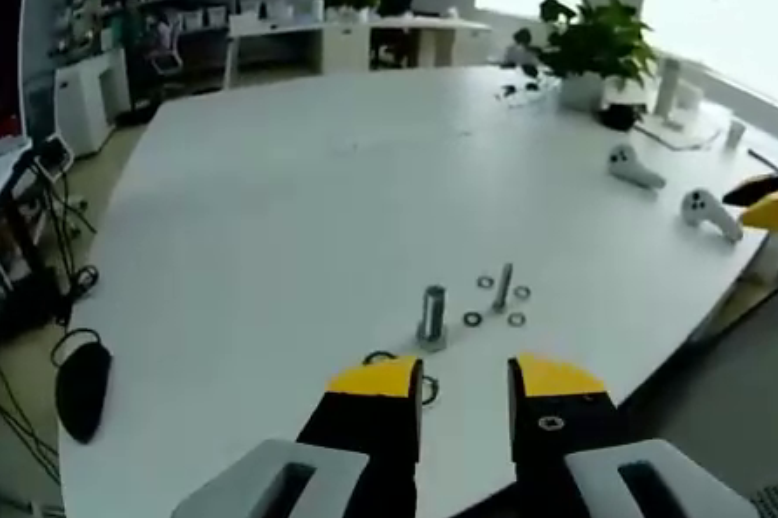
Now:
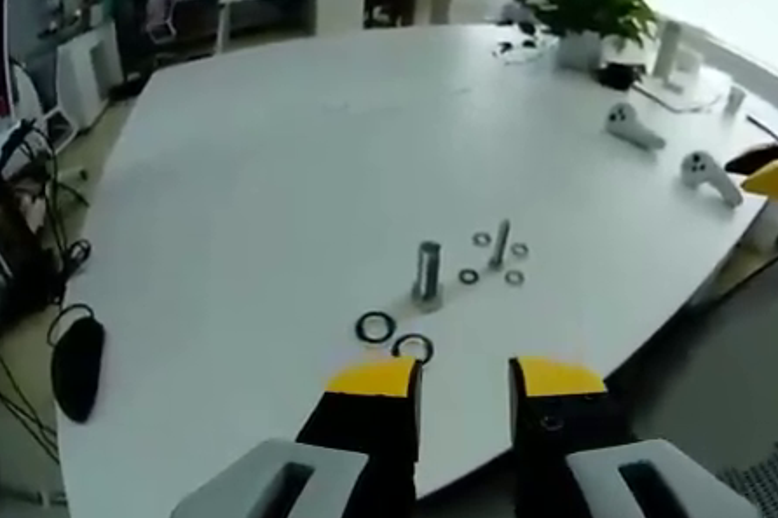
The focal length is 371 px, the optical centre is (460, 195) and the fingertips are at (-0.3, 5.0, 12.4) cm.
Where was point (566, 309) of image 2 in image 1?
[568, 348]
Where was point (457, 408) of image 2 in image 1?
[462, 443]
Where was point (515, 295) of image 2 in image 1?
[518, 336]
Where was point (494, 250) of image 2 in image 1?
[497, 293]
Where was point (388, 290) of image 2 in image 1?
[393, 331]
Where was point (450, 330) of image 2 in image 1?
[455, 370]
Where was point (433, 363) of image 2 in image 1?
[438, 401]
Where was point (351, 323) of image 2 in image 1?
[357, 361]
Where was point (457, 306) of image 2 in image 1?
[462, 347]
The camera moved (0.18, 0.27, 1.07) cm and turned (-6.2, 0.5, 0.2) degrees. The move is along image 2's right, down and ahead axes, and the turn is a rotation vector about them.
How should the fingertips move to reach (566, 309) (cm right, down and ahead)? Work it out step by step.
In image 1: (568, 348)
Lens distortion: too large to triangulate
Depth by eye ≈ 33.9 cm
Right of the camera ≈ 10.2 cm
Down from the camera ≈ 11.1 cm
Offset = (right, down, depth) − fingertips = (10.2, 11.1, 33.9) − (-0.3, 5.0, 12.4) = (10.5, 6.1, 21.5) cm
Would the fingertips close on that exact spot? no
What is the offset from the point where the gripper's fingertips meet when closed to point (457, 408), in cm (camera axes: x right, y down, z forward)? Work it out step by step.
In image 1: (462, 443)
Lens distortion: too large to triangulate
Depth by eye ≈ 25.1 cm
Right of the camera ≈ -0.2 cm
Down from the camera ≈ 16.4 cm
Offset = (right, down, depth) − fingertips = (-0.2, 16.4, 25.1) − (-0.3, 5.0, 12.4) = (0.1, 11.4, 12.7) cm
Would the fingertips close on that exact spot? no
